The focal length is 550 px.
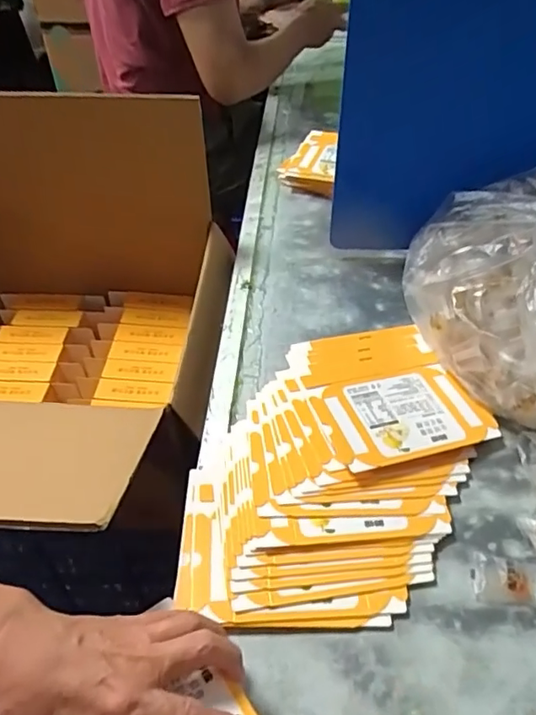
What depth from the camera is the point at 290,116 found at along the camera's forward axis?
1.127 meters

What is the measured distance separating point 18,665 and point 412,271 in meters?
0.529

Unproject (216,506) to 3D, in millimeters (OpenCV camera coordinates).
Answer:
(-46, 132, 492)

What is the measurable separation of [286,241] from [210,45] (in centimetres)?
39.3

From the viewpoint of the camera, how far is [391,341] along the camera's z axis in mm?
627

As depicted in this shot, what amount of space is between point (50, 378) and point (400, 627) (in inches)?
22.90

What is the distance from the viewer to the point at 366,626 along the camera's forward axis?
425 mm

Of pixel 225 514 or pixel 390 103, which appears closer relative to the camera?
pixel 225 514

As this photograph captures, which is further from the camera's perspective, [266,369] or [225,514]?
[266,369]

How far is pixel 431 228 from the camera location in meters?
0.652

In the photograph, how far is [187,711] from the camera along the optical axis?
0.327 meters

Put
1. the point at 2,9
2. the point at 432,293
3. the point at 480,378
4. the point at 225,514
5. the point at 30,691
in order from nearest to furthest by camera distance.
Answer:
the point at 30,691
the point at 225,514
the point at 480,378
the point at 432,293
the point at 2,9

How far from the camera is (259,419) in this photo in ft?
1.800

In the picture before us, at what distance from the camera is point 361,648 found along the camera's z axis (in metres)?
0.417

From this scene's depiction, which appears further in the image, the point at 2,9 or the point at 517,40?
the point at 2,9

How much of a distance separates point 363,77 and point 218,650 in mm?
544

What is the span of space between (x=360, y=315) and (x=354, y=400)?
0.530 ft

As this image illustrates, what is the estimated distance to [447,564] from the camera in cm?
46.0

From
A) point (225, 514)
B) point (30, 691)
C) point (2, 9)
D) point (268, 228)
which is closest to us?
point (30, 691)

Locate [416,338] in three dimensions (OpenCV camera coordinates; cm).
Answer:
(16.9, -2.2, 62.8)

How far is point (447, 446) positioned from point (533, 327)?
0.131m

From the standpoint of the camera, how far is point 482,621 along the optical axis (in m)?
0.428

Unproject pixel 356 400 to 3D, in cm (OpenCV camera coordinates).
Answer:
(8.7, 4.3, 54.5)
